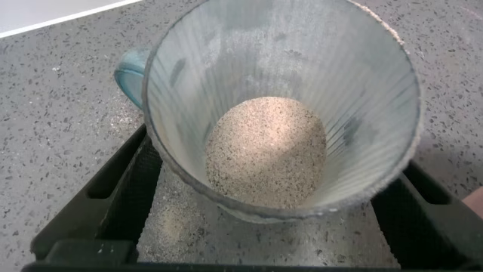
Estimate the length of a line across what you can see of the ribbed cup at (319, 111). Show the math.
Physical size ≈ 8.0 cm
Edges: (143, 111), (422, 111)
Apparent size = 422 − 143 = 279 px
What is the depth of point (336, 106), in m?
0.120
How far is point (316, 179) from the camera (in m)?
0.162
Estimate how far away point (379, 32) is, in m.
0.084
